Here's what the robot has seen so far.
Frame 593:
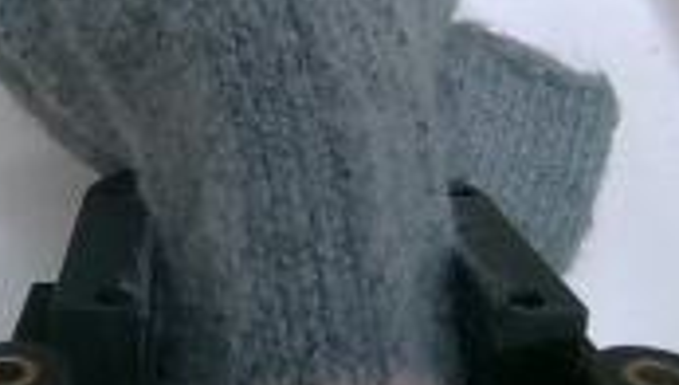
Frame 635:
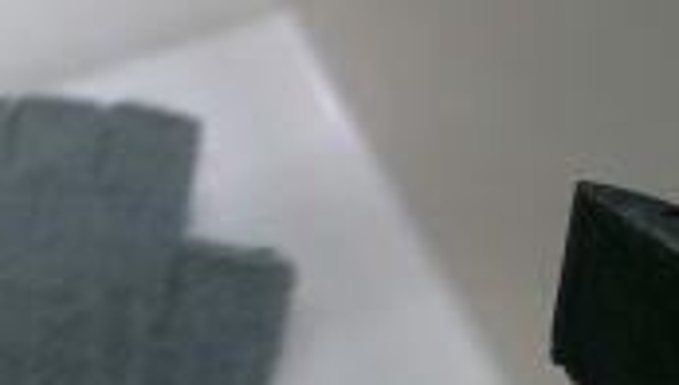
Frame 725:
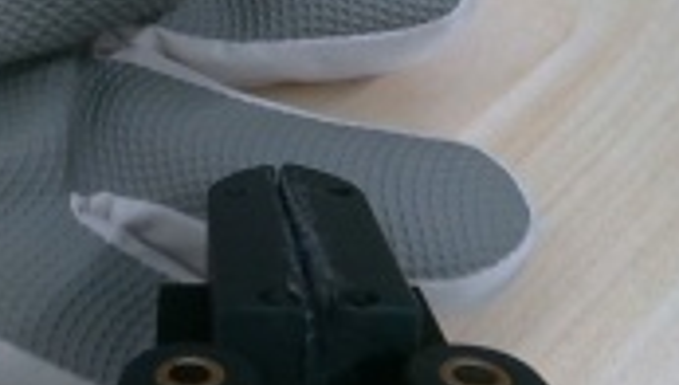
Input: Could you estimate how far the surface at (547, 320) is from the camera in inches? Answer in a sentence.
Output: The distance from the camera to the surface at (547, 320) is 5.8 in.
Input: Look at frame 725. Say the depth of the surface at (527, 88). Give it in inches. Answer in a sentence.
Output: Along the camera's viewing axis, the surface at (527, 88) is 6.4 in out.
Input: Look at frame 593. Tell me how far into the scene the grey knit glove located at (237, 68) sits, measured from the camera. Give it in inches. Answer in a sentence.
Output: The grey knit glove located at (237, 68) has a depth from the camera of 3.5 in.
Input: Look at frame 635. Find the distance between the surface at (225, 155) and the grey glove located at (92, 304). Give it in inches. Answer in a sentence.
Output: The actual distance between the surface at (225, 155) and the grey glove located at (92, 304) is close to 2.5 in.
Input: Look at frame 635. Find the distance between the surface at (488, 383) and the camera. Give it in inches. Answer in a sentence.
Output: Looking through the camera, the surface at (488, 383) is about 9.5 in away.
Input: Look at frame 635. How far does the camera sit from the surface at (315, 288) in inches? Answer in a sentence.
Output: The surface at (315, 288) has a depth from the camera of 9.3 in.
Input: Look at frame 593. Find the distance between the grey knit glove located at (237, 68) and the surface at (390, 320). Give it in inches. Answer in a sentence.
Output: Going straight from the grey knit glove located at (237, 68) to the surface at (390, 320) covers 1.2 in.
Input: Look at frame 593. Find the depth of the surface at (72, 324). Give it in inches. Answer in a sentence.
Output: The camera is separated from the surface at (72, 324) by 2.9 in.
